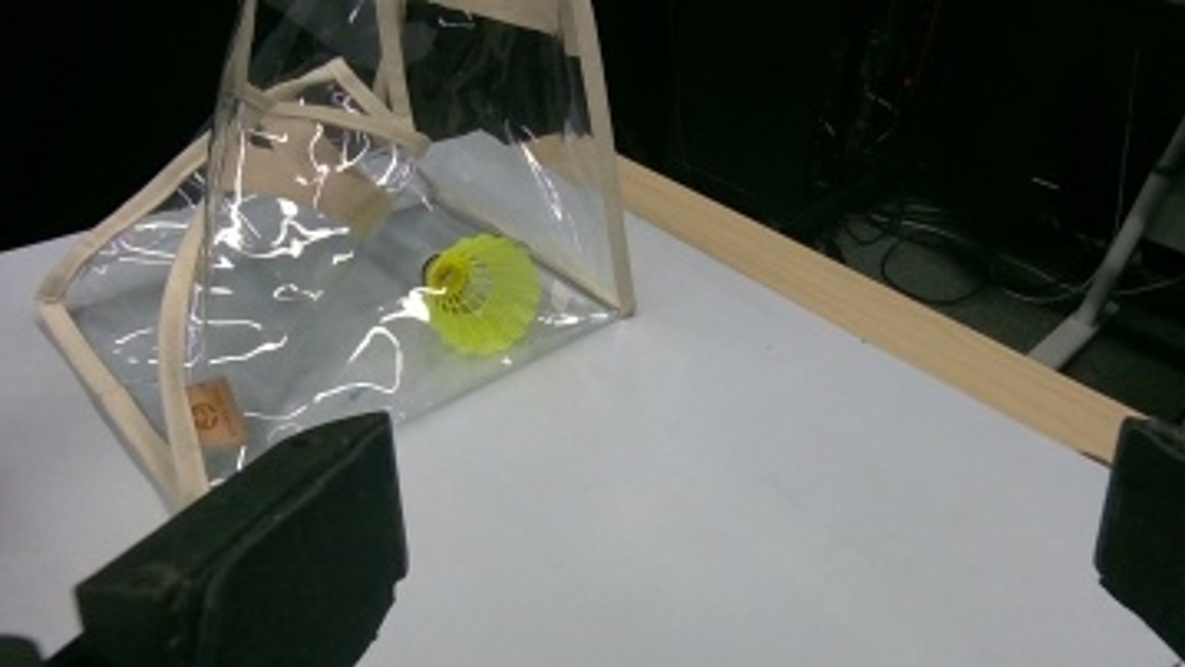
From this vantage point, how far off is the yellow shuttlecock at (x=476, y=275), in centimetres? 40 cm
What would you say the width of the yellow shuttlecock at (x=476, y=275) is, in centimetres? 7 cm
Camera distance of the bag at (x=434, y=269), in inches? 16 in
